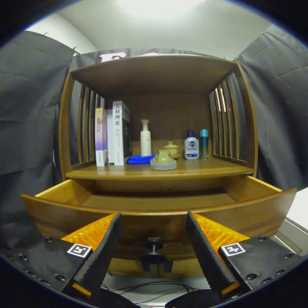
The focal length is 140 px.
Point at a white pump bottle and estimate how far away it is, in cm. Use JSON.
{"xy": [145, 138], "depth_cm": 56.5}
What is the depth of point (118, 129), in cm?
47.7
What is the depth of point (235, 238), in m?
0.080
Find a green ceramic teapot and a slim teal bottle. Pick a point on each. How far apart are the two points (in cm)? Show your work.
Green ceramic teapot: pixel (164, 159), depth ~ 38.6 cm
Slim teal bottle: pixel (204, 143), depth ~ 57.1 cm
Gap across the image ~ 20.1 cm
Depth gap = 57.1 - 38.6 = 18.5 cm
Total distance = sqrt(gap across the image**2 + depth gap**2) = sqrt(20.1**2 + 18.5**2) = 27.3 cm
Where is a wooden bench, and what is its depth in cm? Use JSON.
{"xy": [221, 170], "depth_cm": 33.6}
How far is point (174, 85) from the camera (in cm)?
52.3
